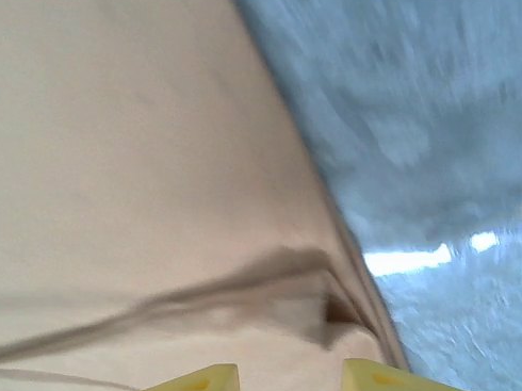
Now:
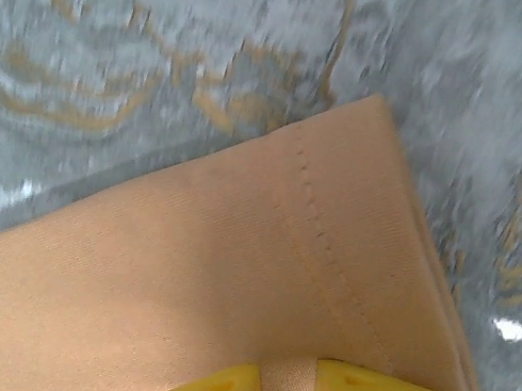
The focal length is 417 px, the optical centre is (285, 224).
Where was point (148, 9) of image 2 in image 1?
out of view
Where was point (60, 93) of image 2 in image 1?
out of view
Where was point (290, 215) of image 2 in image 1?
out of view
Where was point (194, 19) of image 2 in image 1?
out of view
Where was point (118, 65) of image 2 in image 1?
out of view
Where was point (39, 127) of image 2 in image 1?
out of view
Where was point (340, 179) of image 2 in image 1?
out of view
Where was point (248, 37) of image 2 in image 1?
out of view
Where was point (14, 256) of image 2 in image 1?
out of view
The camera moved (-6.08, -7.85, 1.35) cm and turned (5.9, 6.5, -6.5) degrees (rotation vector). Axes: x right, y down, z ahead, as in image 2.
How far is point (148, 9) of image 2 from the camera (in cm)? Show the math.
Same point in image 1: out of view, so can't triangulate
Depth by eye ≈ 7.5 cm
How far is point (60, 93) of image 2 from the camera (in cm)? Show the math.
Same point in image 1: out of view, so can't triangulate
Depth by eye ≈ 8.3 cm
